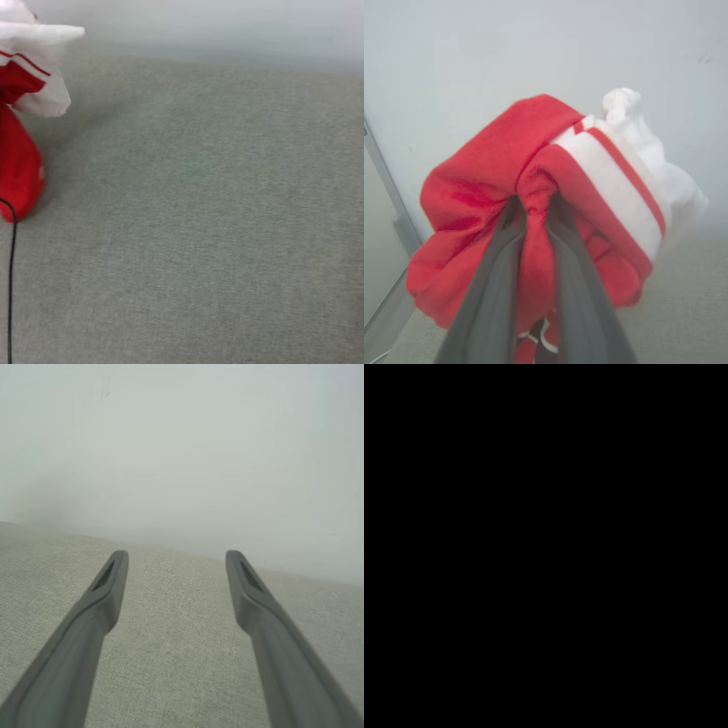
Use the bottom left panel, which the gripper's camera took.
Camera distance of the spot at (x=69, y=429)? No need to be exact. It's roughly 544 millimeters from the lens.
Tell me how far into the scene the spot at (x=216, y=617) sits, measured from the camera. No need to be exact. Close to 291 millimeters.
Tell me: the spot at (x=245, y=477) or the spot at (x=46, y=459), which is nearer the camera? It's the spot at (x=245, y=477).
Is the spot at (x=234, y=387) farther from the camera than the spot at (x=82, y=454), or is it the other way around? The spot at (x=82, y=454) is further.
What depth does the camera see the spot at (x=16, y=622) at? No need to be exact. Its depth is about 272 millimeters.
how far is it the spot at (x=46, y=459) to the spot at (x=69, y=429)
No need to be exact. roughly 110 millimeters
